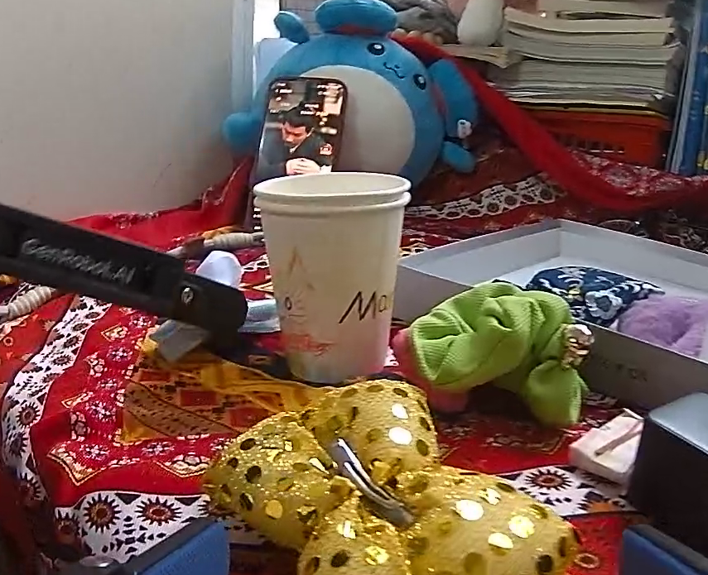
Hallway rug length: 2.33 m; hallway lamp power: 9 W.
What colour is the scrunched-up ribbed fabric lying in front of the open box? It is bright lime green.
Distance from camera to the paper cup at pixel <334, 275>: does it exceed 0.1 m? yes
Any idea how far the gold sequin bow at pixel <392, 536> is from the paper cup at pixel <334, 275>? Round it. about 0.16 m
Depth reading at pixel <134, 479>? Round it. about 0.22 m
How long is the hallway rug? The hallway rug is 2.33 m long.
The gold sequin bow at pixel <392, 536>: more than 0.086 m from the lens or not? yes
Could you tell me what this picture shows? A paper cup, a shiny hair bow and some scrunched fabric sit on a patterned cloth, with an open box, a propped-up phone, a plush toy and a stack of books behind them.
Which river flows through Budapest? The Danube flows through Budapest.
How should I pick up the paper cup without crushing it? Grip it gently around its sides with just enough pressure to lift it, since thin paper walls can buckle.
